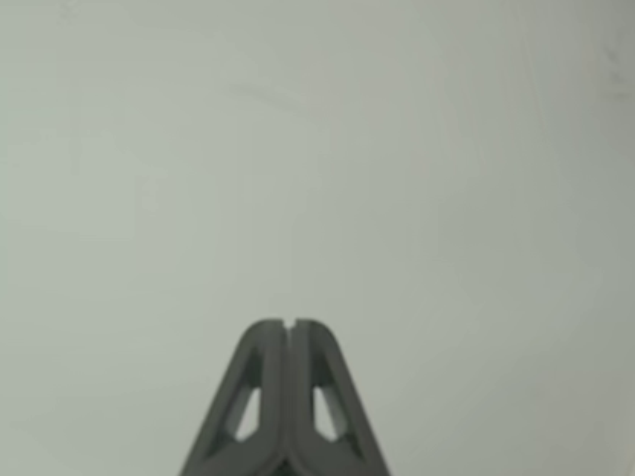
> does the spot at pixel 241,122 sit further than 60 cm away from the lens
Options: No | Yes
No
> does the spot at pixel 403,208 sit further than 20 cm away from the lens
Options: No | Yes
Yes
> does the spot at pixel 428,229 sit further than 30 cm away from the lens
Options: No | Yes
Yes
> does the spot at pixel 535,188 sit further than 90 cm away from the lens
Options: Yes | No
No
> does the spot at pixel 567,154 sit further than 94 cm away from the lens
Options: Yes | No
No
> does the spot at pixel 295,9 sit further than 100 cm away from the lens
Options: Yes | No
No
> Compute the depth of the spot at pixel 461,95 in camera coordinates.
Options: 31.5 cm | 22.0 cm | 15.3 cm | 45.2 cm
45.2 cm
